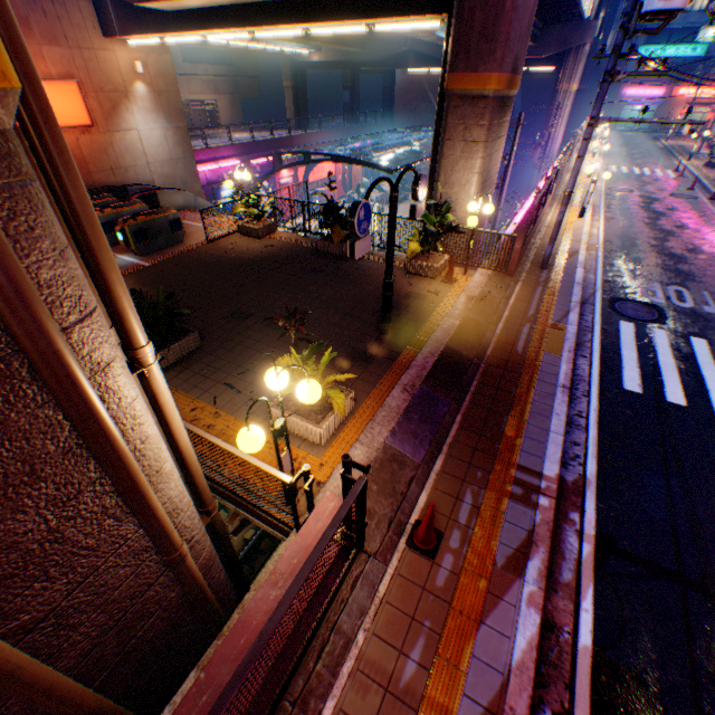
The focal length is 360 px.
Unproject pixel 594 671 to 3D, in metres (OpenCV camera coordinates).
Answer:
(2.56, 3.40, 3.86)

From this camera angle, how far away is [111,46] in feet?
51.9

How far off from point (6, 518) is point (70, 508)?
381 millimetres

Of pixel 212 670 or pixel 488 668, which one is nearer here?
pixel 212 670

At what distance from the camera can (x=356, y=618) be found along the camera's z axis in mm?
4035

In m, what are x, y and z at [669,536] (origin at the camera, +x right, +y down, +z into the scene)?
(4.40, 2.53, 5.04)

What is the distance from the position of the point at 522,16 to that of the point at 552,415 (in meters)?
10.0

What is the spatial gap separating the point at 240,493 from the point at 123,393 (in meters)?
2.83

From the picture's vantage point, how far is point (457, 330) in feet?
27.9

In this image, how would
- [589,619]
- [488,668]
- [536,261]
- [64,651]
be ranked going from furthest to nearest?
[536,261], [589,619], [488,668], [64,651]

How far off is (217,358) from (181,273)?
4952 mm

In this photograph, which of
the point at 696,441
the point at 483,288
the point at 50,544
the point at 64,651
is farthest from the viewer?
the point at 483,288

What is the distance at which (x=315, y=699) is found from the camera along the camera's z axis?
3.49 meters

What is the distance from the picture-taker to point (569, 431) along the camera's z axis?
6543 millimetres

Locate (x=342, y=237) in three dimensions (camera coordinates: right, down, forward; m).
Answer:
(-0.48, -3.84, 11.45)

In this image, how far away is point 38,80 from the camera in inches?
82.4

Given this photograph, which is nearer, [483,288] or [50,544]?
[50,544]

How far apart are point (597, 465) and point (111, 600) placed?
681 cm

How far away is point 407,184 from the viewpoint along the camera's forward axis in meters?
46.1

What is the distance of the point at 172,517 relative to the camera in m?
3.54

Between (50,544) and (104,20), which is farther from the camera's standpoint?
(104,20)

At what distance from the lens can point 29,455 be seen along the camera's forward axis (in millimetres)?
2240

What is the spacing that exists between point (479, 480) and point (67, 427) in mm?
5115
